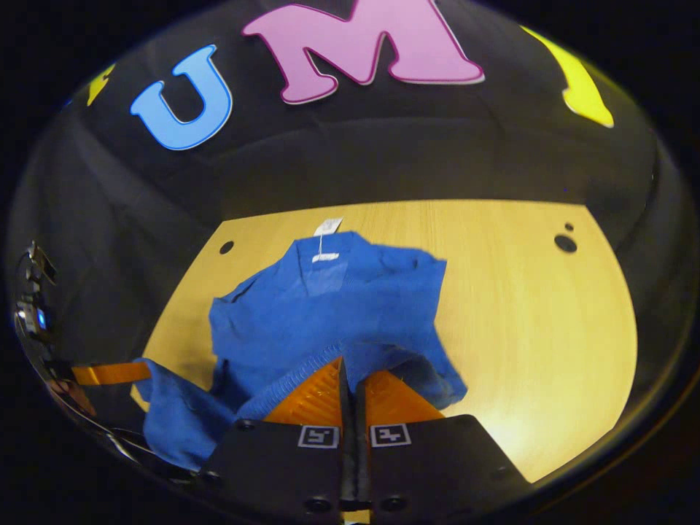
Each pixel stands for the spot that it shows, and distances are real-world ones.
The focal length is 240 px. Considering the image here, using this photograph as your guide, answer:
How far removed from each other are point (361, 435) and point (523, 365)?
296 mm

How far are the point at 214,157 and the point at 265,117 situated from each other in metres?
0.212

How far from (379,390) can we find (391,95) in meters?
0.456

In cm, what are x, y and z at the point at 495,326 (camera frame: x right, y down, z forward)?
(21.6, 10.5, 28.4)

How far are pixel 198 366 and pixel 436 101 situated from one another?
736 mm

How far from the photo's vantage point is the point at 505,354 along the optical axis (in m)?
0.248

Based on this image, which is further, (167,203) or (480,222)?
(167,203)

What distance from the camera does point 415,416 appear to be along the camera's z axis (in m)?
0.074

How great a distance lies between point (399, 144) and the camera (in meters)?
0.400

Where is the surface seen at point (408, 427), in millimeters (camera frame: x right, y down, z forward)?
(21, 66, 61)

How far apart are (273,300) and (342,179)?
34.4 centimetres

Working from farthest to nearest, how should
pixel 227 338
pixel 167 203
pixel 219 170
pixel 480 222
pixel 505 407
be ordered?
1. pixel 167 203
2. pixel 219 170
3. pixel 480 222
4. pixel 227 338
5. pixel 505 407

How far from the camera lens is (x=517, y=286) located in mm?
317

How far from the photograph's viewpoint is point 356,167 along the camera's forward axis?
47.6 cm

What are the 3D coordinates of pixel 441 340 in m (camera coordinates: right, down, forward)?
(0.131, 0.126, 0.298)

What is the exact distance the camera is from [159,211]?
2.113 ft

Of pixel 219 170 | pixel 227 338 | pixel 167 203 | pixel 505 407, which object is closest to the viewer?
pixel 505 407

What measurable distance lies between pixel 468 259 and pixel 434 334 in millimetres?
183

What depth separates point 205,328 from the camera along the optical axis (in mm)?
438

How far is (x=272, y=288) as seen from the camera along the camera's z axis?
18.09 inches

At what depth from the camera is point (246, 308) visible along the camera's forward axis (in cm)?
42.3

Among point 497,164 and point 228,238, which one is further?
point 228,238
